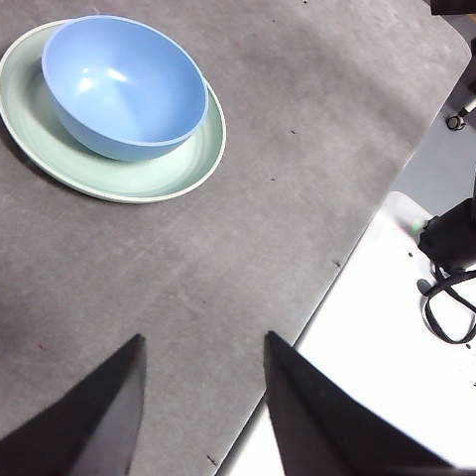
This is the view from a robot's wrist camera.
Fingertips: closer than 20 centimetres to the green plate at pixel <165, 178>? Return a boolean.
false
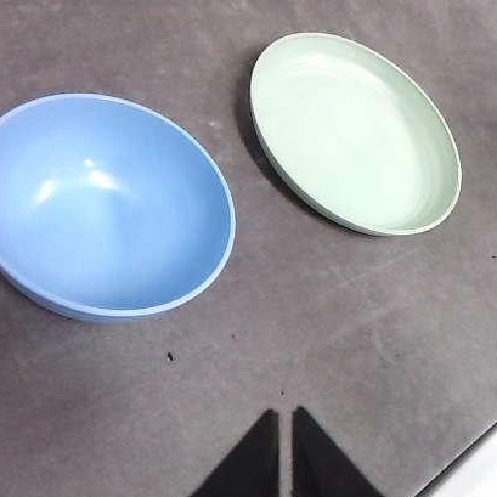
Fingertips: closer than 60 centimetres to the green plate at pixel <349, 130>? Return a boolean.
true
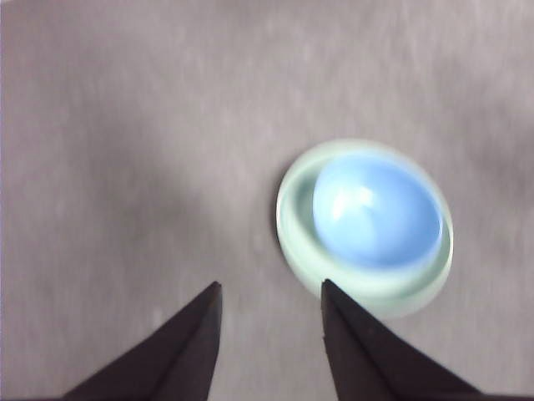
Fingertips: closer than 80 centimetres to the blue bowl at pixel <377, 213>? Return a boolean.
true
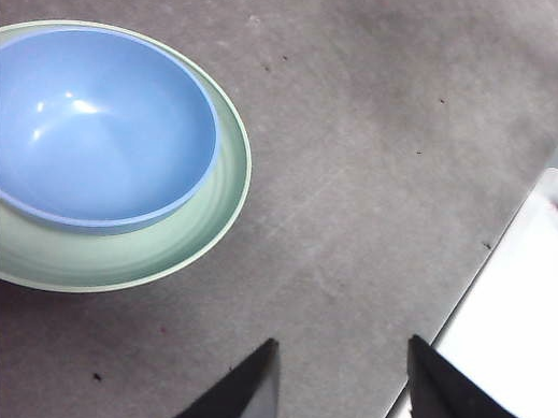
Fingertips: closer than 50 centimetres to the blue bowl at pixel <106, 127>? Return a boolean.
true
